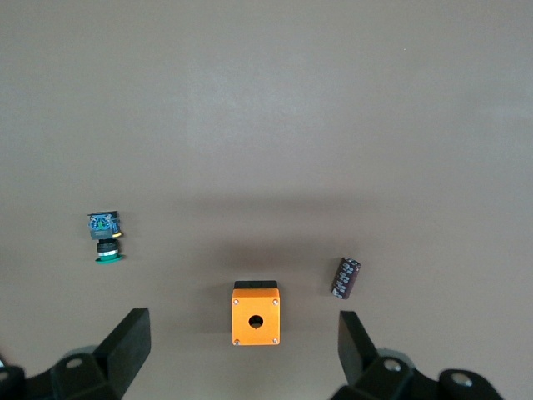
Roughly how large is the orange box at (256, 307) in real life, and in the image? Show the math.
Physical size ≈ 9.6 cm
Opposite edges: (256, 281), (256, 344)
Size in the image = 344 − 281 = 63 px
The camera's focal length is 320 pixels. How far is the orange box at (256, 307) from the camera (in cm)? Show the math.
Distance from the camera = focal length × physical size / size in the image = 320 × 9.6 / 63 = 48.8 cm
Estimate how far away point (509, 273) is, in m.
0.555
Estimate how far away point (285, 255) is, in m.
0.533
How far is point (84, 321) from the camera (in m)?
0.540
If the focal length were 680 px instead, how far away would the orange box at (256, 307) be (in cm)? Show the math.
Distance from the camera = focal length × physical size / size in the image = 680 × 9.6 / 63 = 103.6 cm
